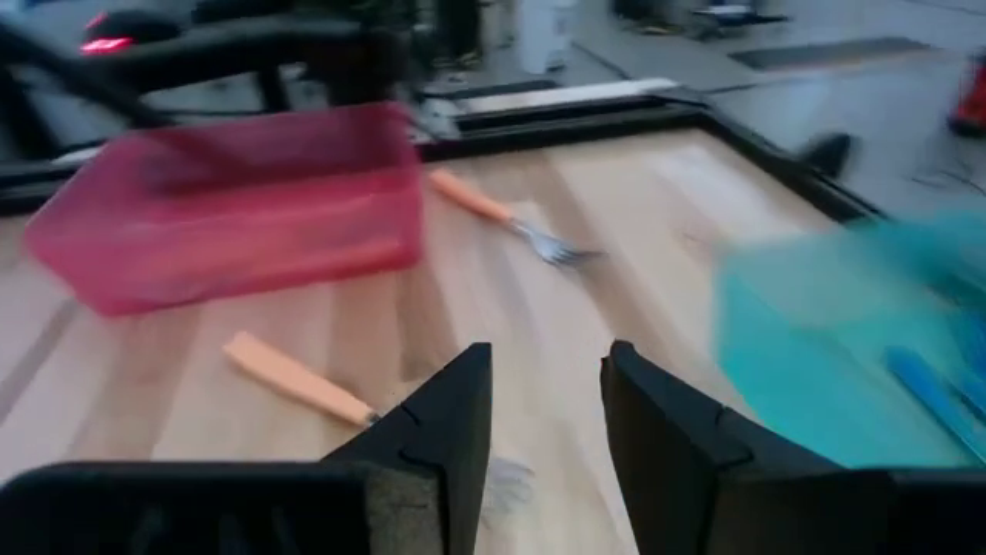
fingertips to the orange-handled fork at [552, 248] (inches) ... 12
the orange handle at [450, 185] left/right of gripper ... left
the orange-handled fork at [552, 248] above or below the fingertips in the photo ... above
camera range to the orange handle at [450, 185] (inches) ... 18
